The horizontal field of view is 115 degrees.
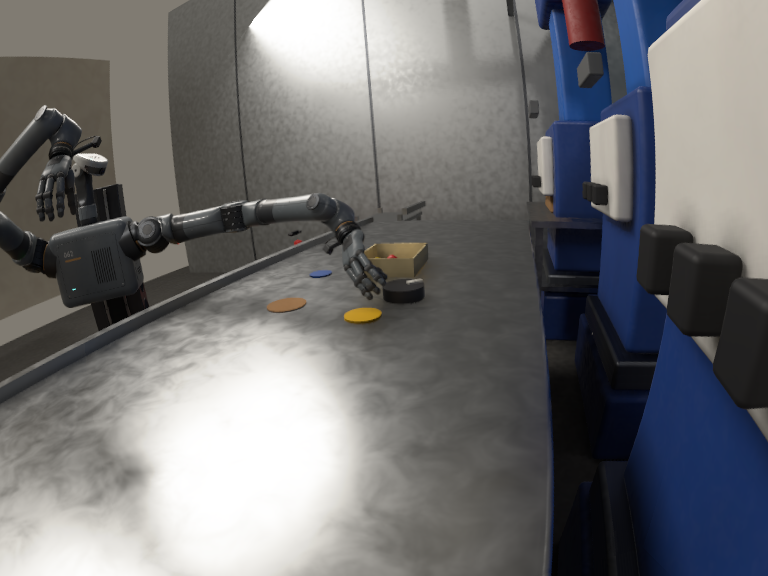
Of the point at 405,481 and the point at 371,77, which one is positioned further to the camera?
the point at 371,77

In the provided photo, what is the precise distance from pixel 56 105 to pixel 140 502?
7.486 m

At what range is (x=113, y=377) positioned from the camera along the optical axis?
0.587 meters

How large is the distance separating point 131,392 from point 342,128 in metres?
3.912

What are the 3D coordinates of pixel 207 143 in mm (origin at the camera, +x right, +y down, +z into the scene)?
(-2407, -1971, 4596)

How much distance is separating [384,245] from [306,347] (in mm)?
677

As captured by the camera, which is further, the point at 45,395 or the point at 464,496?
the point at 45,395

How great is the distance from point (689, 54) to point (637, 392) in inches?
52.24

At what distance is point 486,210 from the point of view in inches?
146.36

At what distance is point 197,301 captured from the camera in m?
1.013

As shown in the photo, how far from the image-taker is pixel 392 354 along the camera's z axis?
2.091ft

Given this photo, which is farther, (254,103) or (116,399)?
(254,103)

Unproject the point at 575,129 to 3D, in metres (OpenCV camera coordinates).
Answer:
(1.201, -0.994, 2.057)

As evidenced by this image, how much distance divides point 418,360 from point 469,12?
12.794 feet

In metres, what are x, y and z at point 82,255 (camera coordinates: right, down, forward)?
(-0.927, -0.100, 0.922)

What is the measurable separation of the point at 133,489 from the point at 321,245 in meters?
1.405

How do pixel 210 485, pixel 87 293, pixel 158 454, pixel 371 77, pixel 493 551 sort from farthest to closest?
pixel 371 77 > pixel 87 293 > pixel 158 454 > pixel 210 485 > pixel 493 551

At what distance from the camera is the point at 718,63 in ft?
0.736

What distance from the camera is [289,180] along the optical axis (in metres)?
4.353

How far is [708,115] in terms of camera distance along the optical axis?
0.891ft

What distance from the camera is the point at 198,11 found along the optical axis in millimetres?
4012

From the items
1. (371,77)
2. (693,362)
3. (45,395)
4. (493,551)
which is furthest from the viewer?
(371,77)

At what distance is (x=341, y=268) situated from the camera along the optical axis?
1.238 meters
